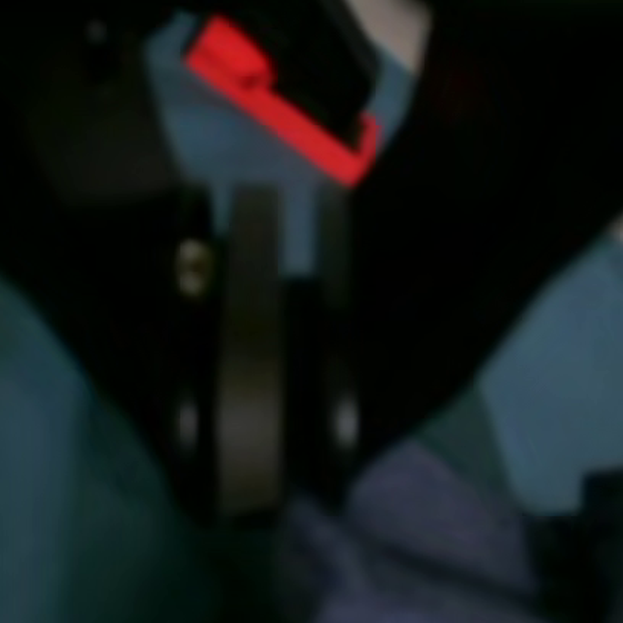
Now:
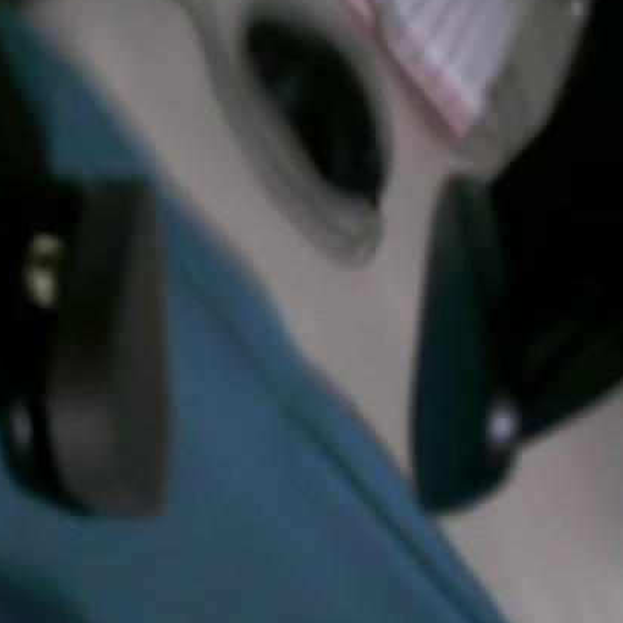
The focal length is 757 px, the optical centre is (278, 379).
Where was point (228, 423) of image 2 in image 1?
[572, 308]
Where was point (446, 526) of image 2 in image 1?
out of view
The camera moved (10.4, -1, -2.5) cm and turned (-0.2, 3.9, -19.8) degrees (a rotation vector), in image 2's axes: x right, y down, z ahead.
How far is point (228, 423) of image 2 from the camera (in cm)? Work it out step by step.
Same point in image 1: (572, 308)
Lens distortion: too large to triangulate
Depth ≈ 29.4 cm
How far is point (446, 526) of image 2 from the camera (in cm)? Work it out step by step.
Same point in image 1: out of view, so can't triangulate
Depth ≈ 39.6 cm
